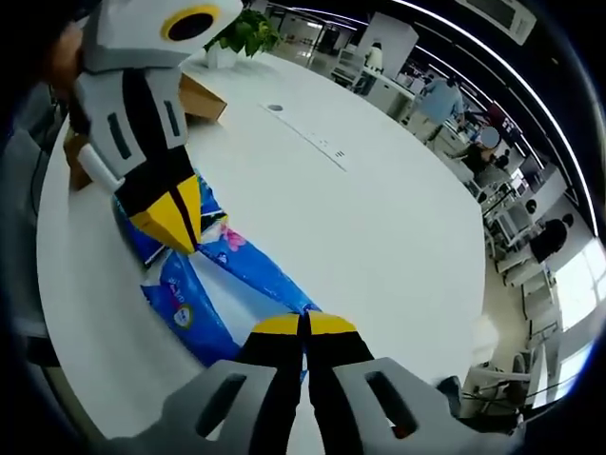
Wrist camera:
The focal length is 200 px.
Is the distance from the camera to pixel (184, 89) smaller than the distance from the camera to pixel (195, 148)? No.
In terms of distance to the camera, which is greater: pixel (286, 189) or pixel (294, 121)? Pixel (294, 121).
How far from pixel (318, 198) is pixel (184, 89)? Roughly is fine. Roughly 45 centimetres.
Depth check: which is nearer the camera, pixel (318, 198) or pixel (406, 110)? Pixel (318, 198).
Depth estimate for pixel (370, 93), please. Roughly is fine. Roughly 241 centimetres.
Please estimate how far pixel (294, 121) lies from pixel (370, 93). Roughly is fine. Roughly 285 centimetres.
